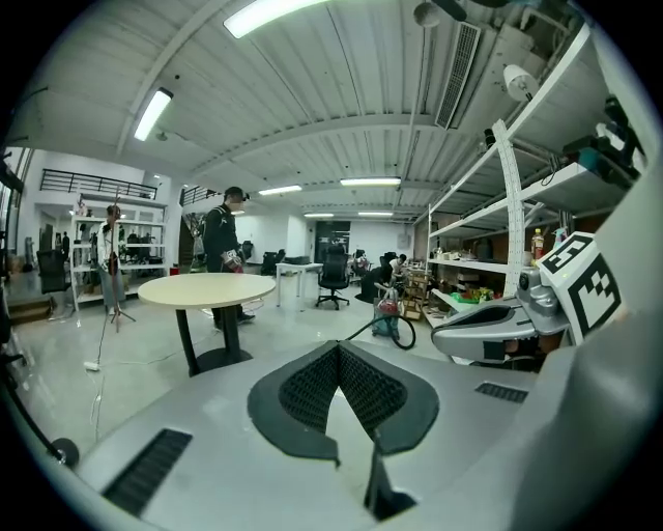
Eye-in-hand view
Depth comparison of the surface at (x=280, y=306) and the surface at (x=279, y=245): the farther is the surface at (x=279, y=245).
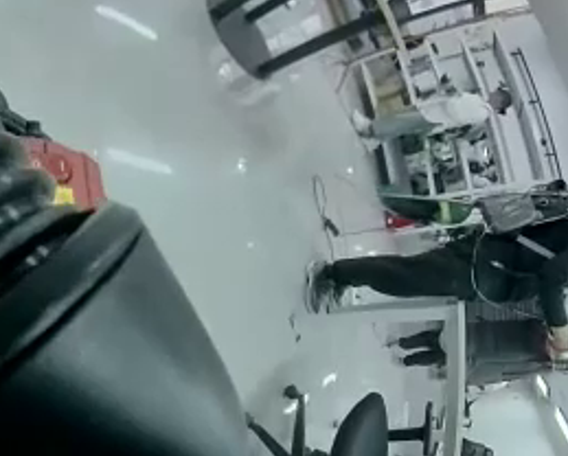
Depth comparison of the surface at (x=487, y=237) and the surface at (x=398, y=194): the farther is the surface at (x=398, y=194).
